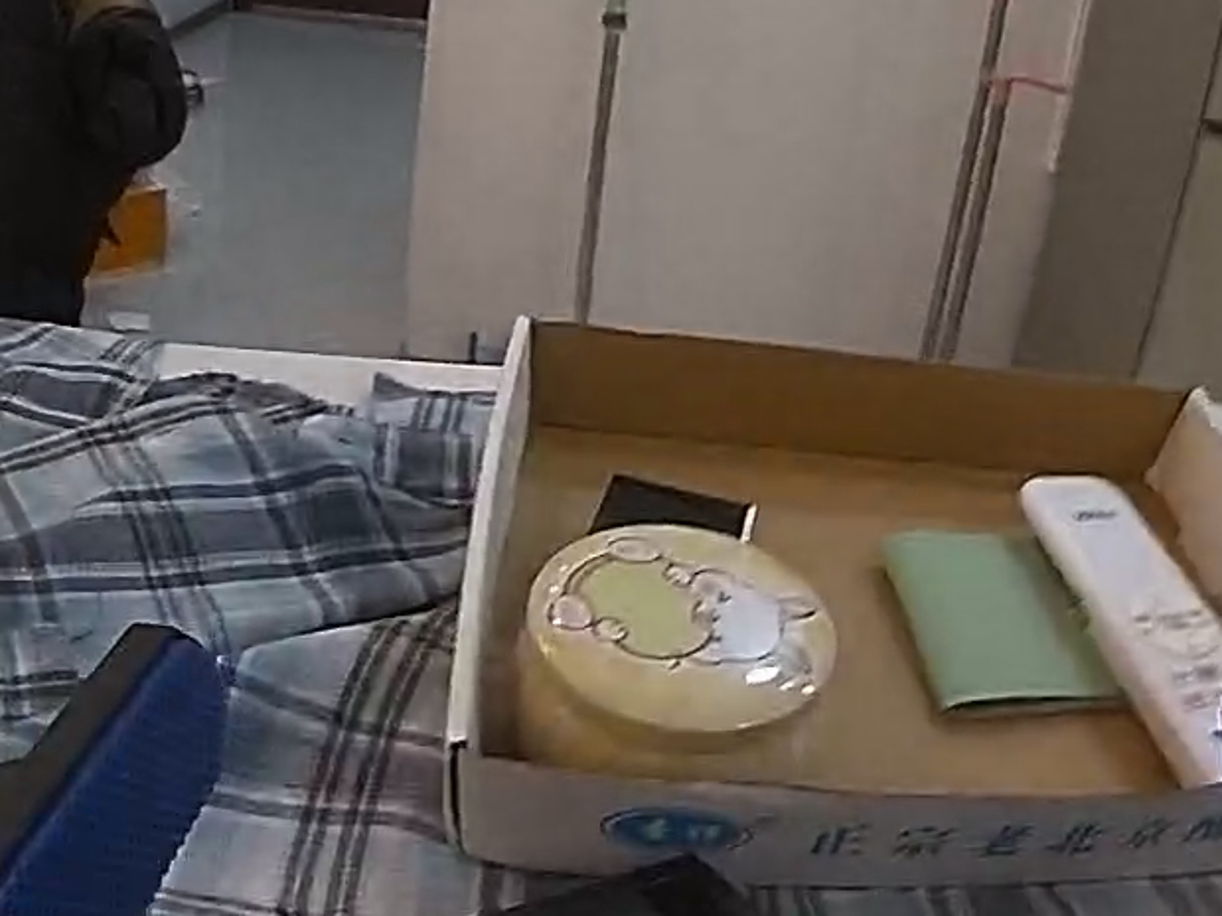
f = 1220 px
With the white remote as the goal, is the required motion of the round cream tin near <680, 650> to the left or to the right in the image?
right
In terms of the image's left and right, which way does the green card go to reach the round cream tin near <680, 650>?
left
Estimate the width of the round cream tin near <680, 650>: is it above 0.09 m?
no
